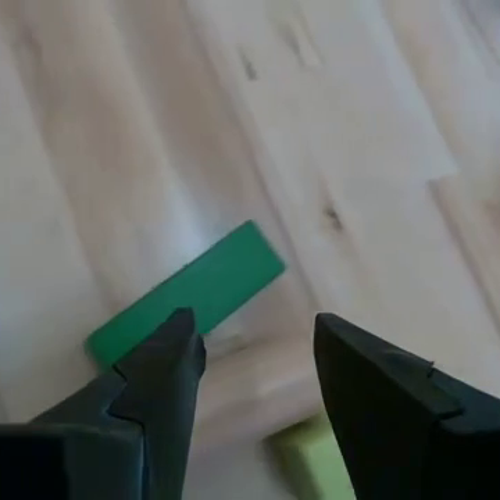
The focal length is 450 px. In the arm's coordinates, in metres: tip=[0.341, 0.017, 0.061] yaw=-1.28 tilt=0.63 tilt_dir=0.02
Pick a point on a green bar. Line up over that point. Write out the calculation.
Green bar: at (188, 293)
Where the gripper would land: (214, 342)
Offset right in the image ≈ -0.013 m
Offset up in the image ≈ 0.016 m
Image right, in the arm's axes = (cos(yaw), sin(yaw)) = (cos(-1.28), sin(-1.28)) = (0.287, -0.958)
Image up, in the arm's axes = (-sin(yaw), cos(yaw)) = (0.958, 0.287)
Move = offset right * image right + offset up * image up = -0.013 * (0.287, -0.958) + 0.016 * (0.958, 0.287) = (0.012, 0.017) m
Goal = tip + move = (0.341, 0.017) + (0.012, 0.017) = (0.353, 0.034) m
Distance to move = sqrt(0.012^2 + 0.017^2) = 0.021 m
Lined up already (within 0.02 m)? 0.021 >= 0.02, so no
